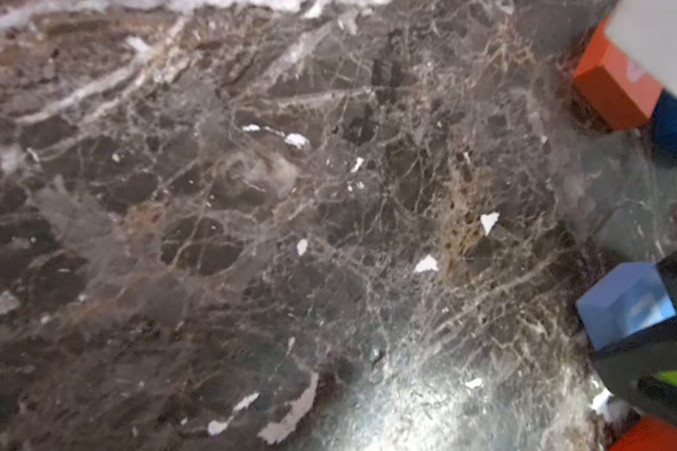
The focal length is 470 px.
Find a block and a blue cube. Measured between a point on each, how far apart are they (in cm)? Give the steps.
Block: pixel (613, 81), depth ≈ 16.9 cm
Blue cube: pixel (627, 301), depth ≈ 16.1 cm
Offset across the image ≈ 7.2 cm
Depth offset = 16.9 − 16.1 = 0.8 cm
Straight-line distance = √(offset across the image² + depth offset²) = √(7.2² + 0.8²) = 7.2 cm
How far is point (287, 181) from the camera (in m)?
0.135
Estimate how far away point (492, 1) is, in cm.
16.8
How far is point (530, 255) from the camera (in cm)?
16.8
